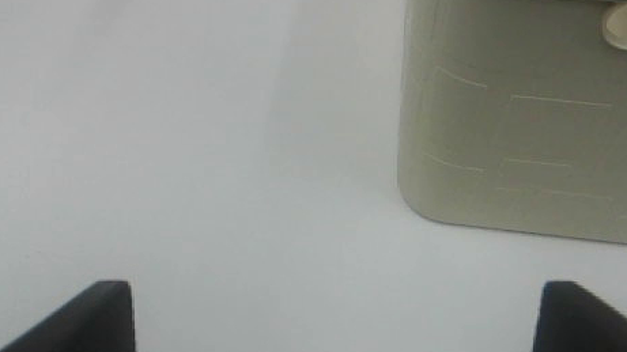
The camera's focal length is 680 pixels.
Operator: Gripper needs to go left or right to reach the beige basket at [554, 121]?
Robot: right
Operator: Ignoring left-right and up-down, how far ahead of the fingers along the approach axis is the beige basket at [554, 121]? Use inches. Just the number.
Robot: 8.3
